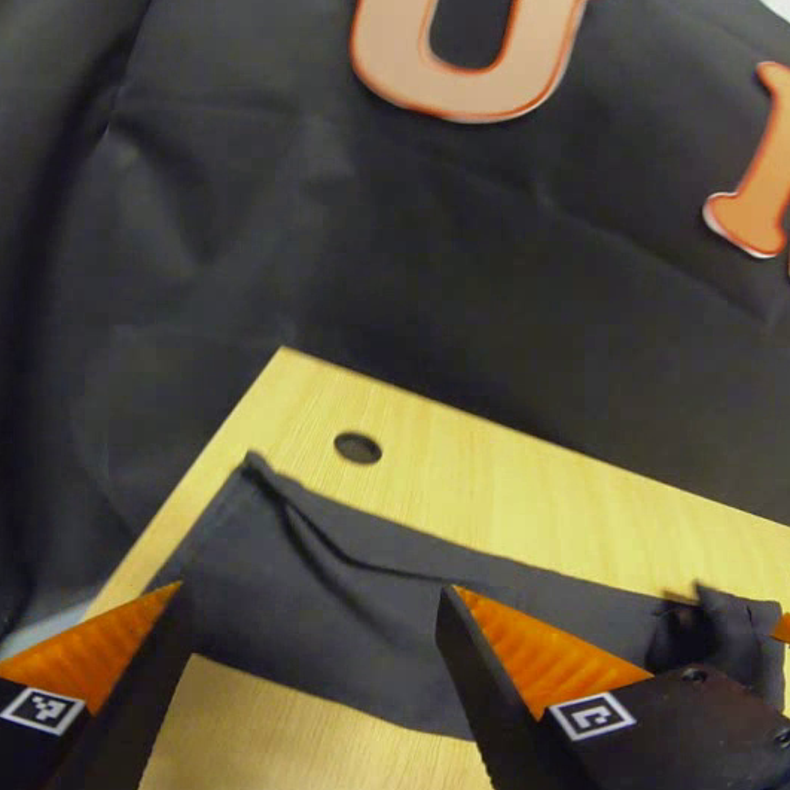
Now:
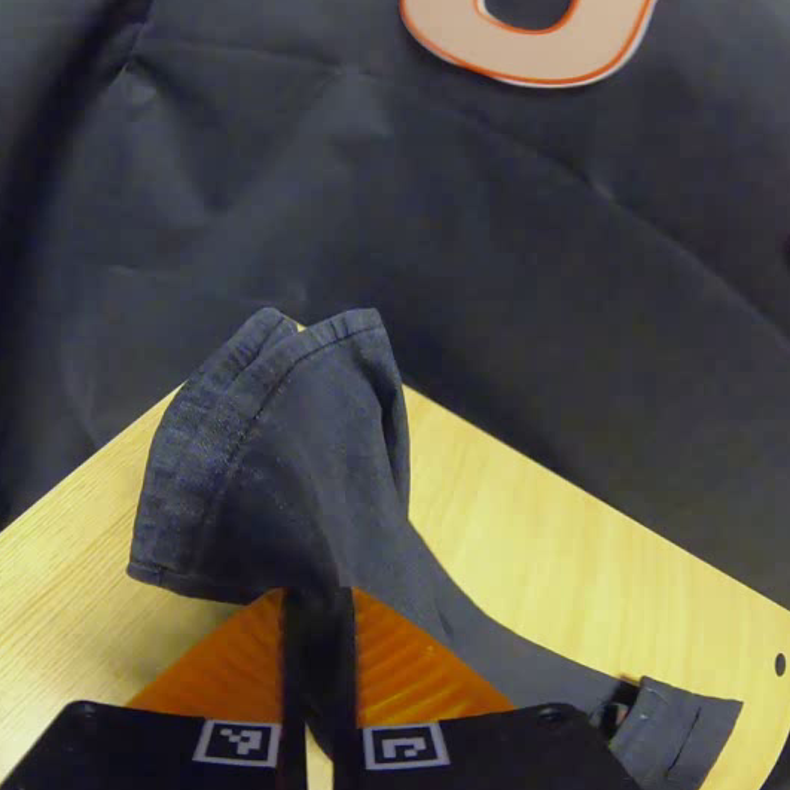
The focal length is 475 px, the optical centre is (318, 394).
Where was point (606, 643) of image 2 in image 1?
[637, 570]
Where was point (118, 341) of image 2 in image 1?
[126, 395]
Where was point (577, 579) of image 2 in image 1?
[596, 530]
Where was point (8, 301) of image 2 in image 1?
[21, 367]
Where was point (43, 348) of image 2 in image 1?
[57, 411]
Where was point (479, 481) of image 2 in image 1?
[490, 461]
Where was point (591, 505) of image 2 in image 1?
[588, 468]
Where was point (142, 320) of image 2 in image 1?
[147, 372]
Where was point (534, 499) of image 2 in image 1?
[539, 470]
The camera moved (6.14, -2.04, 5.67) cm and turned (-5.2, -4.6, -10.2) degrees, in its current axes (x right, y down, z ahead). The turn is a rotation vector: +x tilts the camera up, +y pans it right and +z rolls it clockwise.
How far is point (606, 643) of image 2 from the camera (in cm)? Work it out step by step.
Same point in image 1: (637, 570)
Lens distortion: too large to triangulate
Estimated depth ≈ 35.0 cm
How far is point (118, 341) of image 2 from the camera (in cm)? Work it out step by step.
Same point in image 1: (126, 395)
Lens distortion: too large to triangulate
Estimated depth ≈ 64.3 cm
